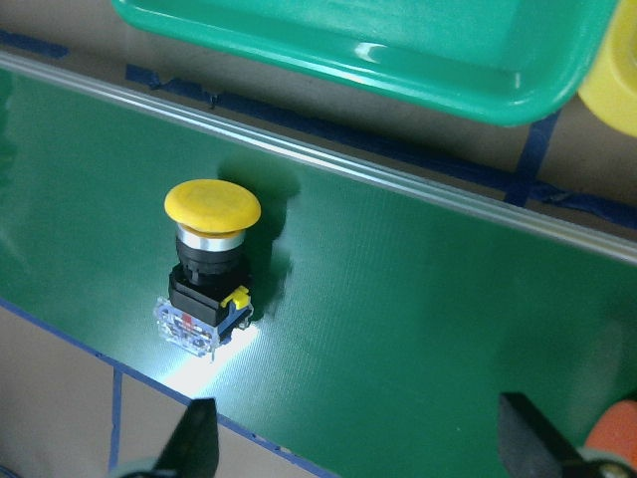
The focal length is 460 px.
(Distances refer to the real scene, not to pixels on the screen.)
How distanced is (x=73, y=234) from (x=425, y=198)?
204mm

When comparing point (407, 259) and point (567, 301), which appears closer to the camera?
point (567, 301)

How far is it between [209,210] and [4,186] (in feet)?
0.566

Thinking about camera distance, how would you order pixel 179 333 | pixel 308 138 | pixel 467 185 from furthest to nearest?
pixel 308 138 → pixel 467 185 → pixel 179 333

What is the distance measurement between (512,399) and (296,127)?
181 mm

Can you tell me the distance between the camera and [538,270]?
16.8cm

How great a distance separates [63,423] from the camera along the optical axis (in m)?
0.459

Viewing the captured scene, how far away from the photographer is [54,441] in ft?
1.565

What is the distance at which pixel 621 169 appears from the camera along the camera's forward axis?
0.673ft

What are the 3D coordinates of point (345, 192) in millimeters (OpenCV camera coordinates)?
(10, -19, 189)

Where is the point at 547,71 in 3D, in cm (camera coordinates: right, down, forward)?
(8.9, -6.6, 18.2)

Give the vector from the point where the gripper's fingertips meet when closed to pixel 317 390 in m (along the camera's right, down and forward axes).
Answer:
(-0.014, 0.017, 0.068)

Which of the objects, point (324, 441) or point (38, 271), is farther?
point (38, 271)

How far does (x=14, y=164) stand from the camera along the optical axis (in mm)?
270

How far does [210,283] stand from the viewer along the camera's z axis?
0.199m

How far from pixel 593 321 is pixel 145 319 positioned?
22.2cm

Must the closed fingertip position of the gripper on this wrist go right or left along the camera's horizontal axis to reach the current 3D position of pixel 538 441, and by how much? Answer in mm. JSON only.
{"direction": "right", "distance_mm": 44}

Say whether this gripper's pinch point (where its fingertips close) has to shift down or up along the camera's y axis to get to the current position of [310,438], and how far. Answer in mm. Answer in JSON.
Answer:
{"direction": "down", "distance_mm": 45}

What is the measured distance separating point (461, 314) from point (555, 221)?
0.165ft

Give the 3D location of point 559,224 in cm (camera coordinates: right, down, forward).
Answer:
(8.9, -0.5, 17.2)

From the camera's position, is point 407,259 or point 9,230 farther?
point 9,230

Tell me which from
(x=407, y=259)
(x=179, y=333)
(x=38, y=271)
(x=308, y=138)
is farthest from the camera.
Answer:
(x=38, y=271)

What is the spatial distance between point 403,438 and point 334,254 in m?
0.093

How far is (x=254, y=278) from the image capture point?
223mm

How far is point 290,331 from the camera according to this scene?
22.4 cm

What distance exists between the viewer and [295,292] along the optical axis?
21.6 cm

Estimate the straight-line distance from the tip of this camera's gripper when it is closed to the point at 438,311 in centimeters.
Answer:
5.4
